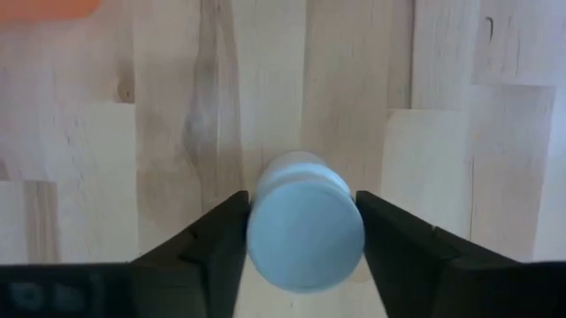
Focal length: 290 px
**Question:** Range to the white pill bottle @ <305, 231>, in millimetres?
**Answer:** 84 mm

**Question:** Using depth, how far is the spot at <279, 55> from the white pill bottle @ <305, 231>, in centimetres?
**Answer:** 9.8 cm

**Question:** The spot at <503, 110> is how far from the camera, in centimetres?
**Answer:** 15.0 cm

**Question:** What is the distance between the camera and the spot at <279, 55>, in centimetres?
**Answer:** 14.7 cm

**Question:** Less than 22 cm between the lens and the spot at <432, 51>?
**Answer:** yes

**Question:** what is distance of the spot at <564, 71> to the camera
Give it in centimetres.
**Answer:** 14.7 cm

